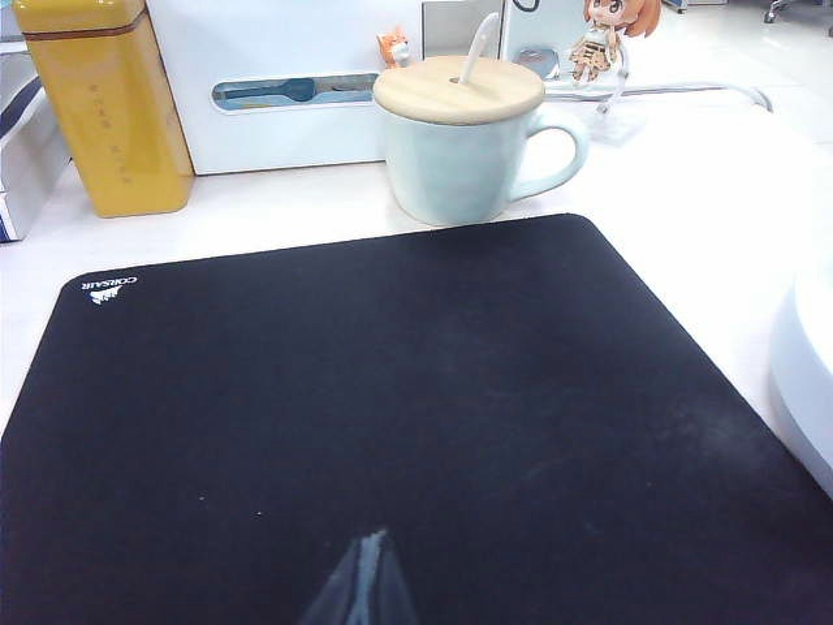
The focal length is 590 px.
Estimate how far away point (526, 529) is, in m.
0.22
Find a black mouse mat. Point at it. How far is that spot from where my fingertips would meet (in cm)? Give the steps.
Where the fingertips would meet: pixel (368, 541), depth ≈ 9.6 cm
Black mouse mat: pixel (350, 392), depth ≈ 27.1 cm
Forward = object depth - fingertip depth = 27.1 - 9.6 = 17.5 cm
Right of the fingertips ≈ -2.5 cm
Down from the fingertips ≈ 0.0 cm
Total distance = √(forward² + right² + down²) = √(17.5² + (-2.5)² + 0.0²) = 17.7 cm
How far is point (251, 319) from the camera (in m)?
0.31
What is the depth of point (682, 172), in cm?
44.8
